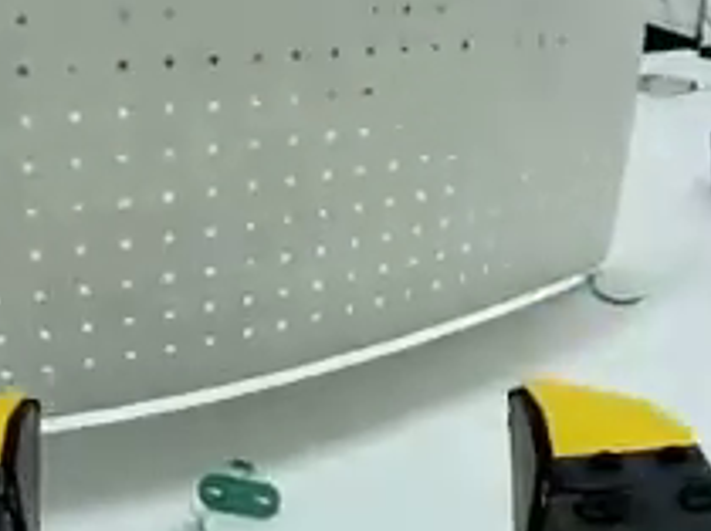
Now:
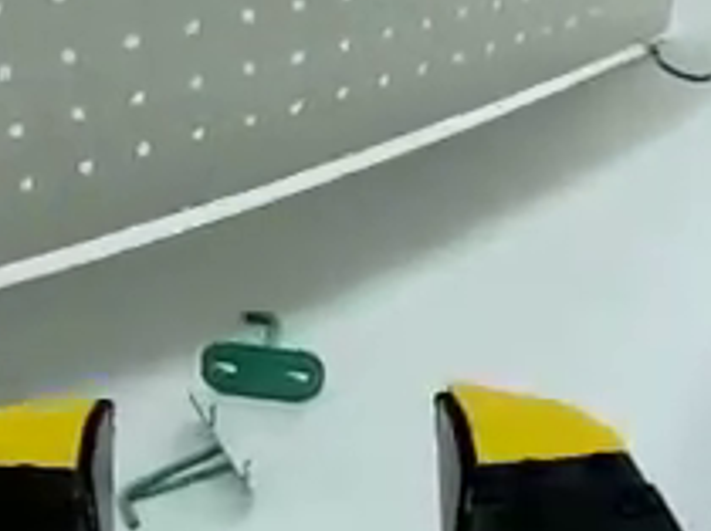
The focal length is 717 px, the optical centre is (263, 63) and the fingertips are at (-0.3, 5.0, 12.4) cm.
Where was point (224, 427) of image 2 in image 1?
[212, 528]
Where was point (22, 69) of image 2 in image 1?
[53, 262]
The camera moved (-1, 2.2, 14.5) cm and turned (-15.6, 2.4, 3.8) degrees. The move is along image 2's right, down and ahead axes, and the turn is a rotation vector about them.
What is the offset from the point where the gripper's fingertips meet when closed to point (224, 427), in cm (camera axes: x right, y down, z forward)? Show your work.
Match in image 1: (212, 528)
Lens distortion: too large to triangulate
Depth ≈ 23.1 cm
Right of the camera ≈ -1.4 cm
Down from the camera ≈ 13.0 cm
From the fingertips = (right, down, depth) − fingertips = (-1.4, 13.0, 23.1) − (-0.3, 5.0, 12.4) = (-1.1, 8.0, 10.7) cm
Between the fingers? no
